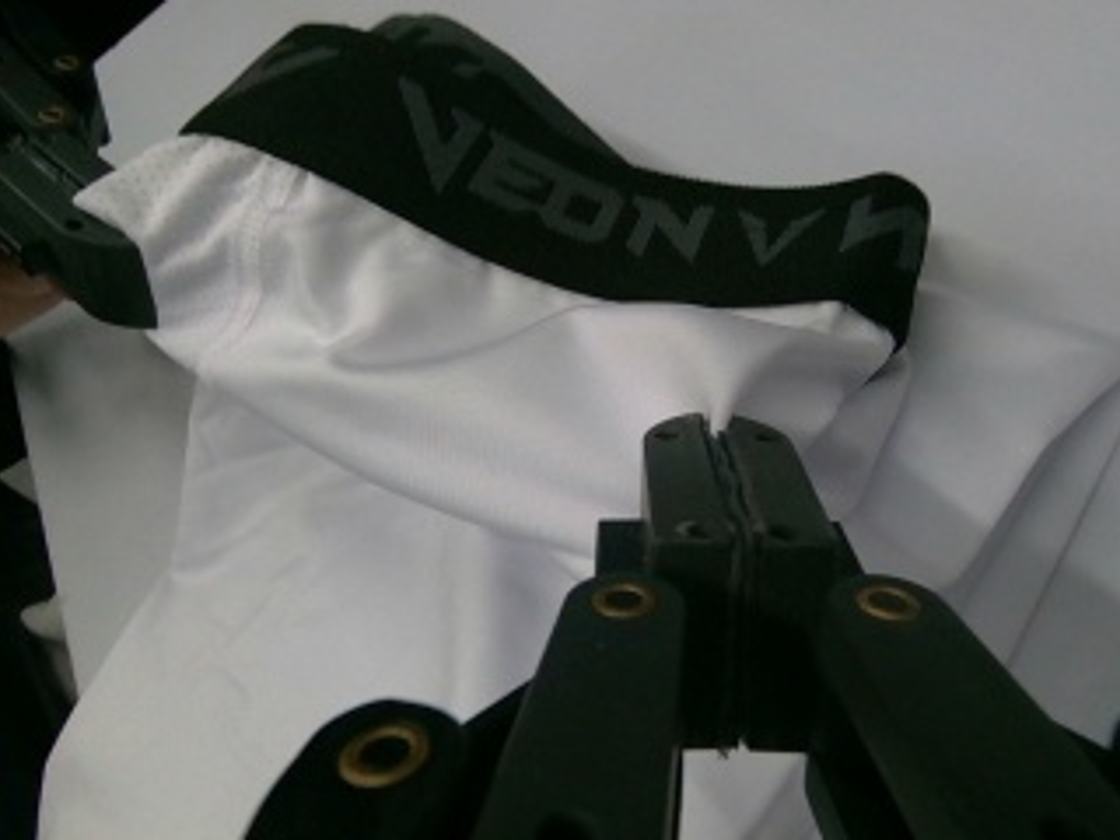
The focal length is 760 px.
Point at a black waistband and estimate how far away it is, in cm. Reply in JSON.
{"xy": [351, 103], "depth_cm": 14.0}
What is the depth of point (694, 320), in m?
0.125
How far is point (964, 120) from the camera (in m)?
0.180
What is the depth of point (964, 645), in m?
0.064
